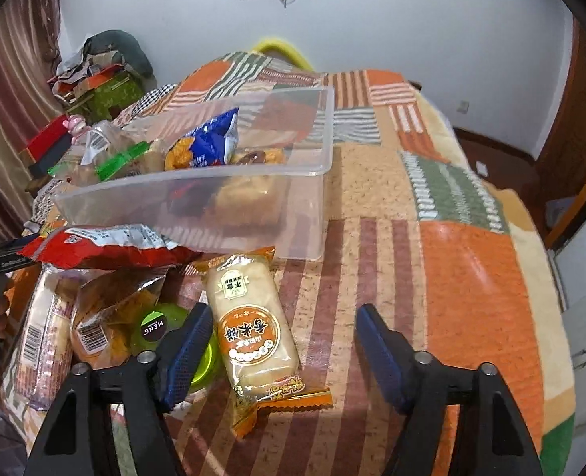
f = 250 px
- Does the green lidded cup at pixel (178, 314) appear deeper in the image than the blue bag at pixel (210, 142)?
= No.
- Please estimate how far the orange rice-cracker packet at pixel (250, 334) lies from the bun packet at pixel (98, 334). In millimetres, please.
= 86
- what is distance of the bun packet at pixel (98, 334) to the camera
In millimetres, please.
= 95
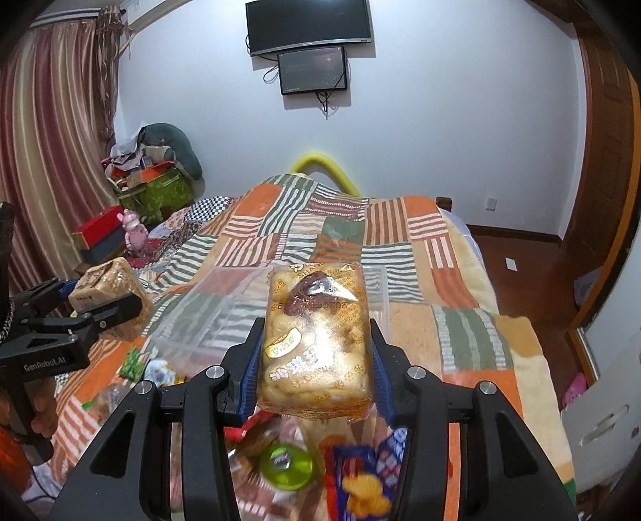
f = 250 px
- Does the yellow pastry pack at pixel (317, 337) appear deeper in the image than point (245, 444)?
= No.
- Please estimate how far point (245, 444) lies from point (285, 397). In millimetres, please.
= 131
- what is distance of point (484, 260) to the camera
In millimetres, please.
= 1314
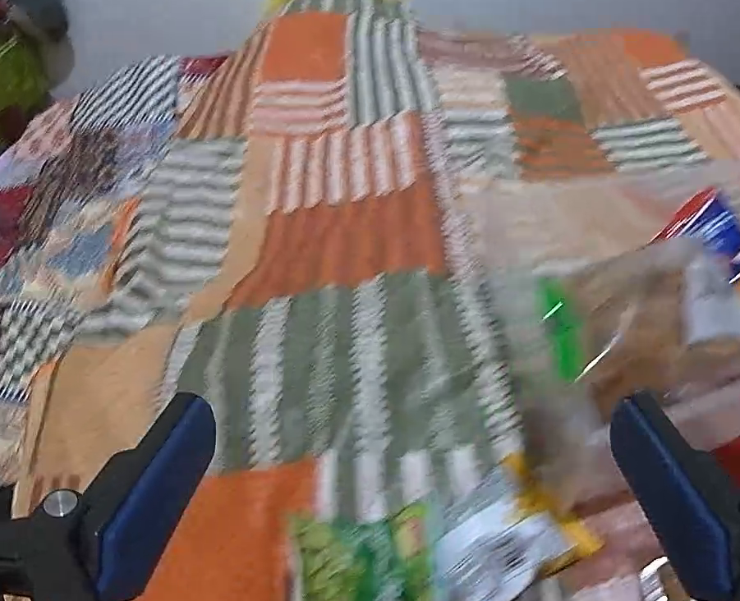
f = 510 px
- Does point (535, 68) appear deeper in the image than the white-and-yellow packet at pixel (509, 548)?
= Yes.
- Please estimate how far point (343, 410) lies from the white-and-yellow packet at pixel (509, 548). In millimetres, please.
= 111
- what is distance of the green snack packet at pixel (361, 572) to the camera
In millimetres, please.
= 191
